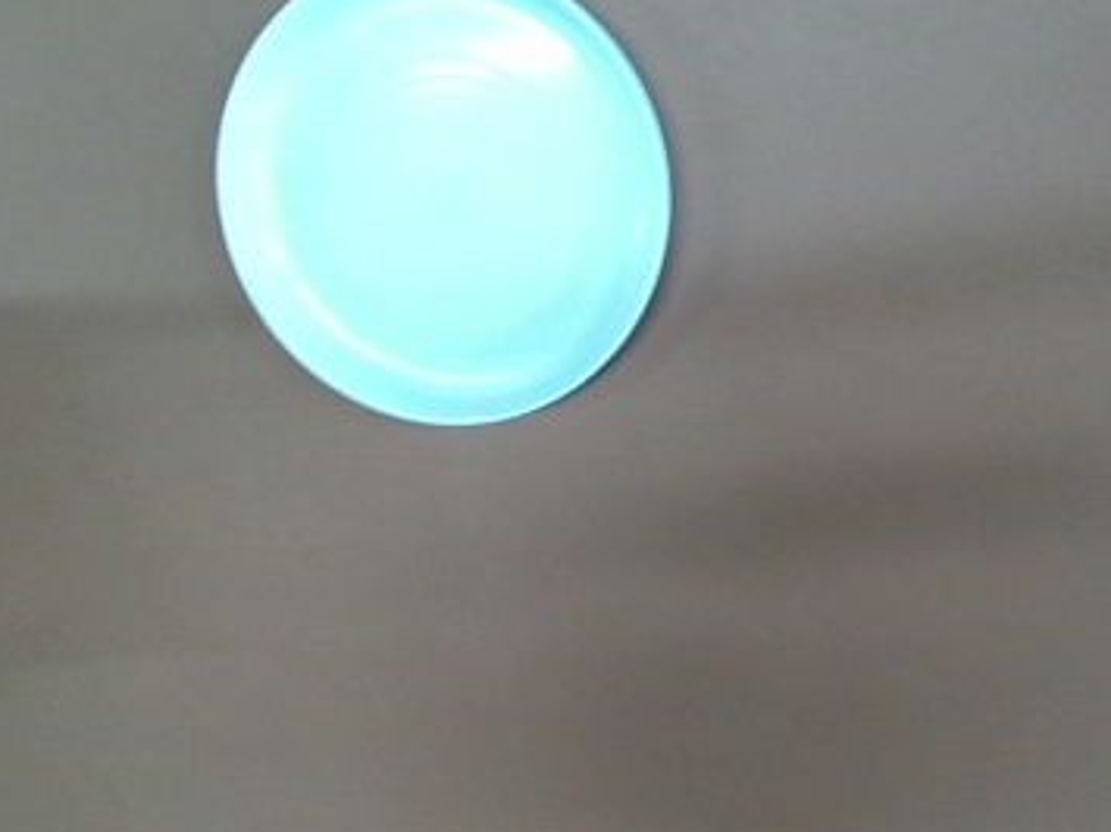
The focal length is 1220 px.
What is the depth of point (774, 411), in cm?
51.7
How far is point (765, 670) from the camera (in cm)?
55.9
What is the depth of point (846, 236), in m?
0.487
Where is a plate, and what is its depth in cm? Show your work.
Position in the image: (442, 167)
Edges: (217, 187), (668, 187)
Size in pixels = 668 - 217 = 451 px
Physical size ~ 18.6 cm
Depth = focal length * physical size / size in pixels = 1220 * 18.6 / 451 = 50.3 cm
